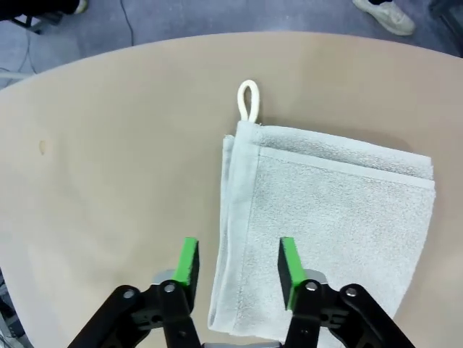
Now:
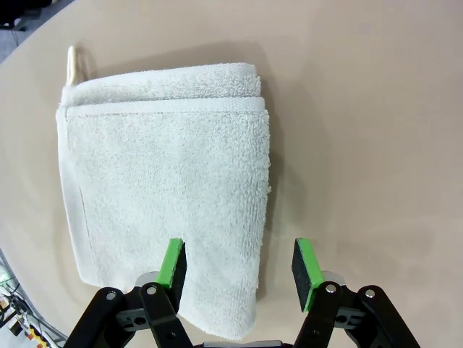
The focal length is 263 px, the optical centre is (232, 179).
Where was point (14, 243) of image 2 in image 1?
[28, 265]
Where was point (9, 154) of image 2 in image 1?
[73, 166]
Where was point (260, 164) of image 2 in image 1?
[423, 224]
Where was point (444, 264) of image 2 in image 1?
out of view
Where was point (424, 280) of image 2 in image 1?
out of view
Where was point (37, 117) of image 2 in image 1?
[158, 138]
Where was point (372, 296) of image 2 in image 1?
on the gripper
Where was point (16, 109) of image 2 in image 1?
[112, 118]
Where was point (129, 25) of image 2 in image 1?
[330, 89]
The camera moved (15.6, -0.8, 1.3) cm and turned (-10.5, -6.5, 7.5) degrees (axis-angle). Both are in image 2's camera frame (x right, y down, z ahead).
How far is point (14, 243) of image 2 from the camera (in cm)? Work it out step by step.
In image 1: (28, 265)
Lens distortion: too large to triangulate
Estimated depth ≈ 40.3 cm
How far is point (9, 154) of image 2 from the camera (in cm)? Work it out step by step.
In image 1: (73, 166)
Lens distortion: too large to triangulate
Estimated depth ≈ 27.2 cm
